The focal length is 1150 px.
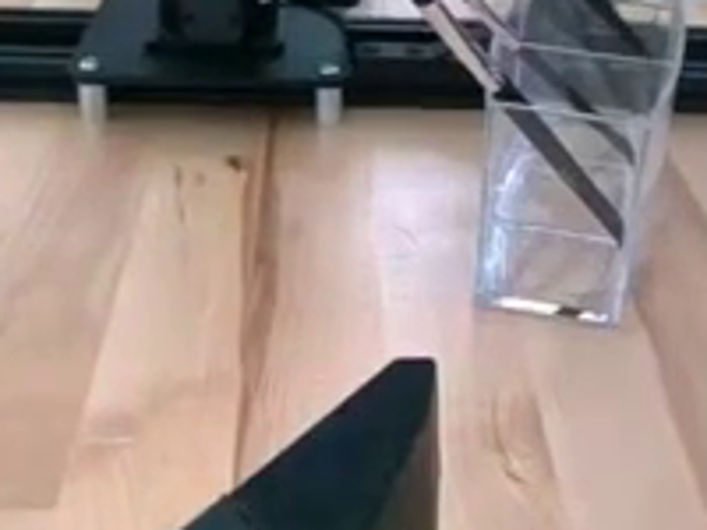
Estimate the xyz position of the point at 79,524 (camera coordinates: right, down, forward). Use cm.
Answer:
(-7.1, 6.8, 31.6)

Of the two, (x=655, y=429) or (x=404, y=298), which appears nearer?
(x=655, y=429)

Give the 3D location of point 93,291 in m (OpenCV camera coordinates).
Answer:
(-0.089, 0.009, 0.412)

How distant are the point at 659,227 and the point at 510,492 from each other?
17.4 cm

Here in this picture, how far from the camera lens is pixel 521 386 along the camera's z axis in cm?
36.9

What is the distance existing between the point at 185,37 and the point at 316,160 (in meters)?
0.094

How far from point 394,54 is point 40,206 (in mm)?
186

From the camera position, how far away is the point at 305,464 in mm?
83

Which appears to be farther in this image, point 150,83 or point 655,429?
point 150,83

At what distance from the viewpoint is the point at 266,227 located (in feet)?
1.480

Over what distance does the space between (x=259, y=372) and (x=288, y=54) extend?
21.6 cm

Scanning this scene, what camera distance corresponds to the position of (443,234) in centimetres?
45.2

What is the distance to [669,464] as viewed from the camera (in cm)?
33.7

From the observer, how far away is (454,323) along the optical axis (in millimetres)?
399

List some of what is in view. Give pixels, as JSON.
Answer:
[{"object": "clear plastic organiser", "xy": [581, 153]}]

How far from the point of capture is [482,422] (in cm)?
35.3

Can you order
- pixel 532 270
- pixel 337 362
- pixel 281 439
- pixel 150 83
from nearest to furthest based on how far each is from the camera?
pixel 281 439 → pixel 337 362 → pixel 532 270 → pixel 150 83

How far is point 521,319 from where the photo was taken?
402 mm
